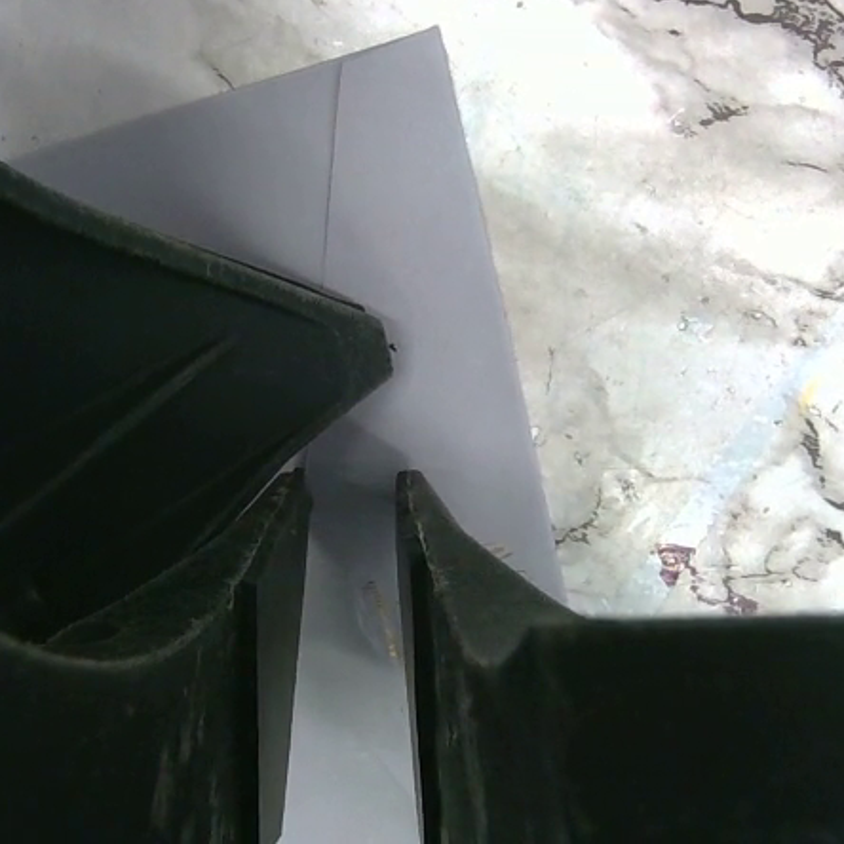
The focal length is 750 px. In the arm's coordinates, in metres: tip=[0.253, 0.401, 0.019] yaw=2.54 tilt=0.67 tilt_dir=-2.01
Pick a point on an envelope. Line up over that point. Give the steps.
Envelope: at (324, 173)
Going straight down, the gripper lands at: (352, 484)
Offset right in the image ≈ -0.004 m
Offset up in the image ≈ 0.061 m
Image right, in the arm's axes = (cos(yaw), sin(yaw)) = (cos(2.54), sin(2.54)) = (-0.824, 0.566)
Image up, in the arm's axes = (-sin(yaw), cos(yaw)) = (-0.566, -0.824)
Move = offset right · image right + offset up · image up = -0.004 · (-0.824, 0.566) + 0.061 · (-0.566, -0.824) = (-0.031, -0.053) m
Target = tip + move = (0.253, 0.401) + (-0.031, -0.053) = (0.222, 0.348) m
Distance to move = √((-0.031)² + (-0.053)²) = 0.061 m
Lined up to begin with (within 0.02 m)? 0.061 ≥ 0.02, so no
